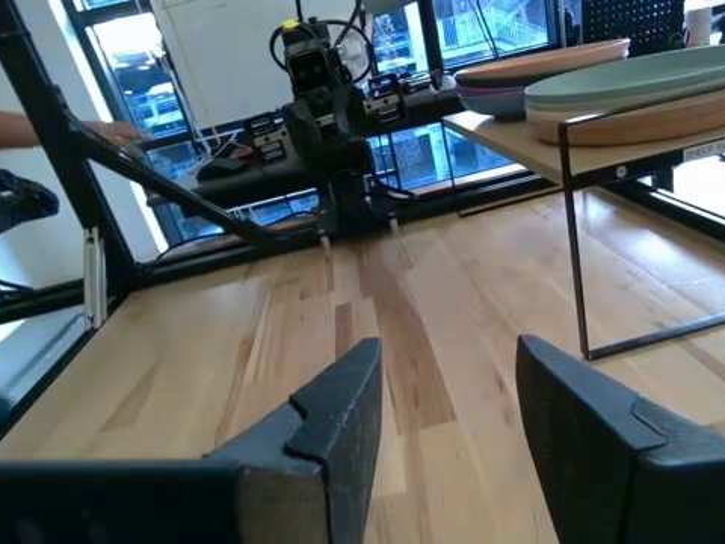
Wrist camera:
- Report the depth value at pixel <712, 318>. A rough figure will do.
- About 370 mm
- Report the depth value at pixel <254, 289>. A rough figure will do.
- About 662 mm
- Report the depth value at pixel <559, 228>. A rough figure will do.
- About 603 mm
